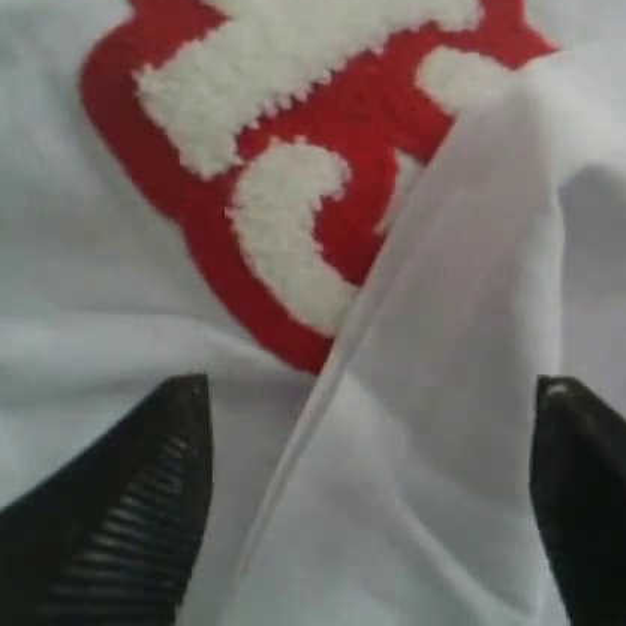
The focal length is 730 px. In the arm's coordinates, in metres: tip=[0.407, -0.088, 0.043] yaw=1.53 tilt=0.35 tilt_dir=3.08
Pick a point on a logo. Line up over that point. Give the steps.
Logo: pixel (298, 74)
Where the gripper would land: (375, 379)
Offset right in the image ≈ -0.015 m
Offset up in the image ≈ 0.061 m
Image right, in the arm's axes = (cos(yaw), sin(yaw)) = (cos(1.53), sin(1.53)) = (0.041, 0.999)
Image up, in the arm's axes = (-sin(yaw), cos(yaw)) = (-0.999, 0.041)
Move = offset right × image right + offset up × image up = -0.015 × (0.041, 0.999) + 0.061 × (-0.999, 0.041) = (-0.062, -0.012) m
New position = tip + move = (0.407, -0.088) + (-0.062, -0.012) = (0.345, -0.100) m
Length of the move = √((-0.062)² + (-0.012)²) = 0.063 m
Lined up already (within 0.02 m)? 0.063 ≥ 0.02, so no
